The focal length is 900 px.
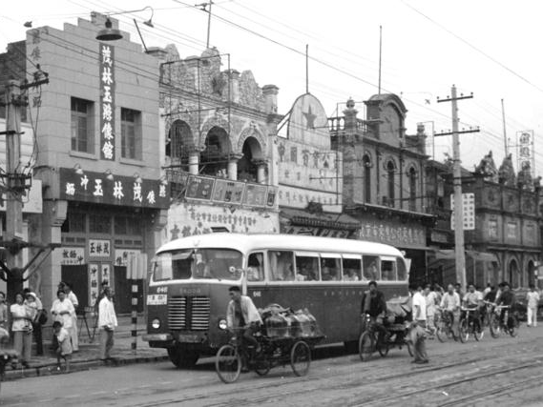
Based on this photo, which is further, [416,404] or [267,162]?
[267,162]

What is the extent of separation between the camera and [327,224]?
39.8 m

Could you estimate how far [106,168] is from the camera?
1129 inches

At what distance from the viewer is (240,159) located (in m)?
35.7

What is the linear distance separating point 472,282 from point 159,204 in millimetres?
30596

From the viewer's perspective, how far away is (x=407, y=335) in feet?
72.3

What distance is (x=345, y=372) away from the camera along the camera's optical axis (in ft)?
59.7

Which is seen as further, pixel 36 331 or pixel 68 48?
pixel 68 48

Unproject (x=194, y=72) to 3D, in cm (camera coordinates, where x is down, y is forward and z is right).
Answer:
(-465, 3209, -275)

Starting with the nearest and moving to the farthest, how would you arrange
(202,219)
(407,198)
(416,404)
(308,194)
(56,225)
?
1. (416,404)
2. (56,225)
3. (202,219)
4. (308,194)
5. (407,198)

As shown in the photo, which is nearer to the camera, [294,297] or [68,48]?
[294,297]

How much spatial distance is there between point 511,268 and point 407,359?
44.2m

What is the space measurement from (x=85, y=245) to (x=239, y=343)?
42.3ft

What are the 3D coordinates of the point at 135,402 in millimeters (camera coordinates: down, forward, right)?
(3002, 13569, -2040)

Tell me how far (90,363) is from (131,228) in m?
10.6

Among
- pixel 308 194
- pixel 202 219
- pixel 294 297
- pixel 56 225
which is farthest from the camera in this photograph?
pixel 308 194

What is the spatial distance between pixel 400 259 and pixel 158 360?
7822 mm

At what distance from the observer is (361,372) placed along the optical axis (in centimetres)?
1808

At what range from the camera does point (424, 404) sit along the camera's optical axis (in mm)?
13165

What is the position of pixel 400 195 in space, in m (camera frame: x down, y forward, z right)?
(-0.41, 48.94, 6.99)

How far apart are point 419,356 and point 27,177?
9.49 m

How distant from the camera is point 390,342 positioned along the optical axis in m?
21.9

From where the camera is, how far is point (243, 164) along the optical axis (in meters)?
36.5
